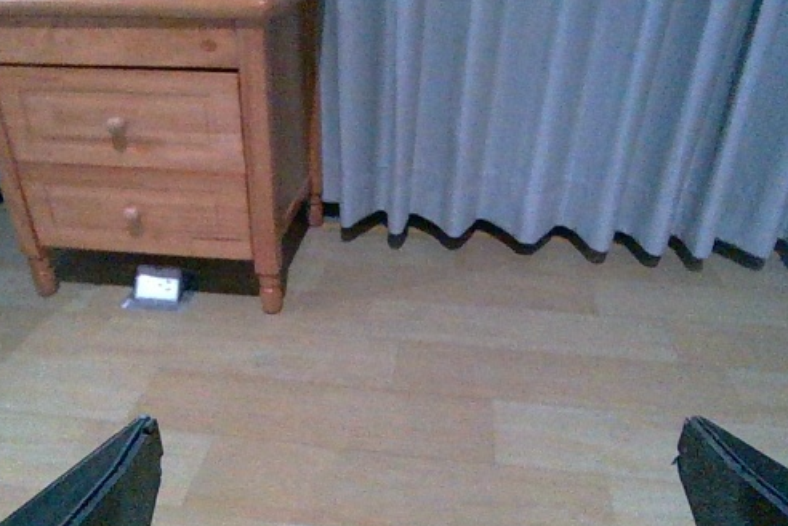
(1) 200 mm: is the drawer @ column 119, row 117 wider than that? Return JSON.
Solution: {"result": false}
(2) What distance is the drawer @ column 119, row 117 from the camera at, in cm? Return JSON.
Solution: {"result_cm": 90}
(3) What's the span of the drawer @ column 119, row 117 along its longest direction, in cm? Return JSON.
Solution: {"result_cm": 35}
